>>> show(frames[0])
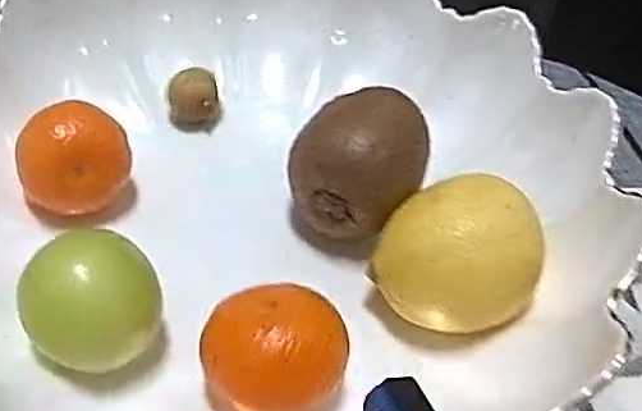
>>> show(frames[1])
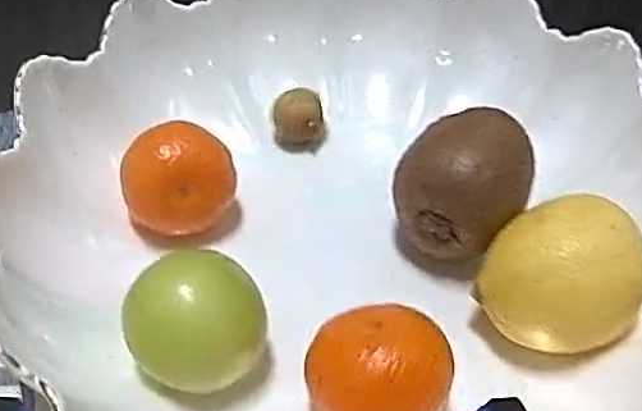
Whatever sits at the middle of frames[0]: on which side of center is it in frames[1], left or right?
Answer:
right
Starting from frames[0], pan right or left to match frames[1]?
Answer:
left
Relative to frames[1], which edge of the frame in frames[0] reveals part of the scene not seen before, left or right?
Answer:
right
